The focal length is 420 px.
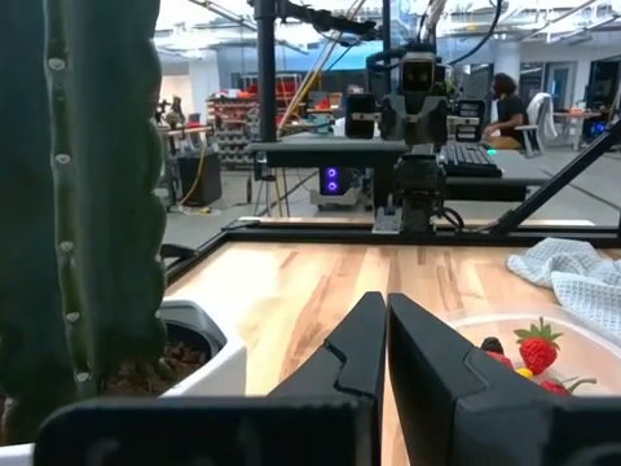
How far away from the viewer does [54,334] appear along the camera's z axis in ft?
0.63

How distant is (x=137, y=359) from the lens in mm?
219

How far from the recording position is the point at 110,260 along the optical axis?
194 mm

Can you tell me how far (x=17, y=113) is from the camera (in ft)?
0.54

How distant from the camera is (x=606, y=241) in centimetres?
79.2

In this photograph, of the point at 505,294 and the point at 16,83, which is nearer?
the point at 16,83

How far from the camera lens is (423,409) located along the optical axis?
0.07 m

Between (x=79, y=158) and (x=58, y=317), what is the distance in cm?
7.1

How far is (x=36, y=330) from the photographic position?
7.42 inches

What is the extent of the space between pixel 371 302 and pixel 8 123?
0.506 feet

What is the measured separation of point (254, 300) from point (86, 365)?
1.843ft

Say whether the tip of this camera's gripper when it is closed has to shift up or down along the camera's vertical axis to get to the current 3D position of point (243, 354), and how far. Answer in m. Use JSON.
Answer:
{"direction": "down", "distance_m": 0.044}

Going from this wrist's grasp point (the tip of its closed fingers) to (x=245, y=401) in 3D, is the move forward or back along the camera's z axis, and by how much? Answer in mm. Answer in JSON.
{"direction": "back", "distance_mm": 72}

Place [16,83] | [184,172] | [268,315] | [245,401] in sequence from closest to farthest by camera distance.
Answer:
[245,401], [16,83], [268,315], [184,172]

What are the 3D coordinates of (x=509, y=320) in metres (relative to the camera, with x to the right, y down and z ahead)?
(0.252, 0.111, 0.510)

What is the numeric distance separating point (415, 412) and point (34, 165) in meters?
0.17

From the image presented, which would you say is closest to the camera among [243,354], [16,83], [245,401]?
[245,401]

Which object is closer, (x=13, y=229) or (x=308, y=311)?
(x=13, y=229)

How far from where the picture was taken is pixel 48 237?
0.18 meters

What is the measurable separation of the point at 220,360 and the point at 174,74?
5.91 meters

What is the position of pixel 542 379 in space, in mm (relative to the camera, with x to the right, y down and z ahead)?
(234, 148, 399)

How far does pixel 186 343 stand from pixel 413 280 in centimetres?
61.0

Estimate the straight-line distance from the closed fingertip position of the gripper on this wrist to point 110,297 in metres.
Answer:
0.14

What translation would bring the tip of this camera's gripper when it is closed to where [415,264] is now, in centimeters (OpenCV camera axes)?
(20.1, 4.6, 74.8)

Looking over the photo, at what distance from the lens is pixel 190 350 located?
0.24m

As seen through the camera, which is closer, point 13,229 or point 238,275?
point 13,229

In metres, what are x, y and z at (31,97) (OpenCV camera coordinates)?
(-0.104, -0.051, 0.165)
